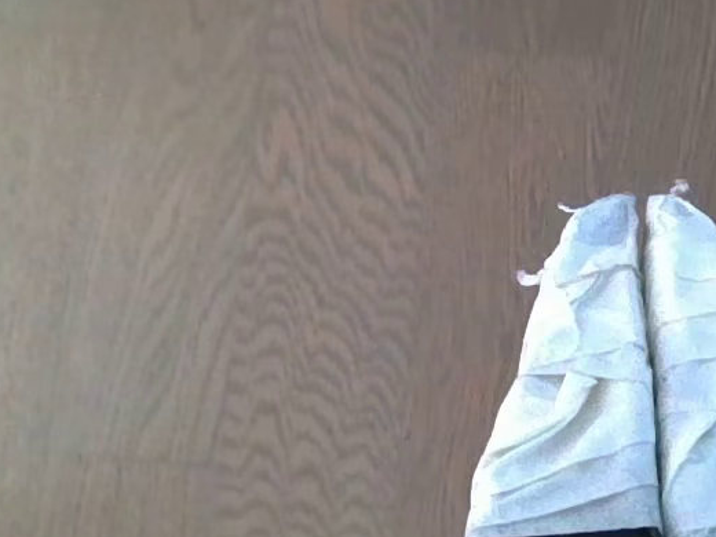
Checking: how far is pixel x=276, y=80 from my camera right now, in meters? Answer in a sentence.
Along the camera's viewing axis, pixel x=276, y=80 is 0.70 meters out.
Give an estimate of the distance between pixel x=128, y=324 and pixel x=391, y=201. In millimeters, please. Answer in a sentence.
Pixel x=128, y=324 and pixel x=391, y=201 are 213 millimeters apart.
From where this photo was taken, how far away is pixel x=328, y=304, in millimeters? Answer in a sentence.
Pixel x=328, y=304 lies at roughly 671 millimeters from the camera.
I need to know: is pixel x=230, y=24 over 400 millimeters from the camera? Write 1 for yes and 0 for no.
1
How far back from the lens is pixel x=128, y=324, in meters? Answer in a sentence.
Seen from the camera, pixel x=128, y=324 lies at a depth of 0.70 meters.
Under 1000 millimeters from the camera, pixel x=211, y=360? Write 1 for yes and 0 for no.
1
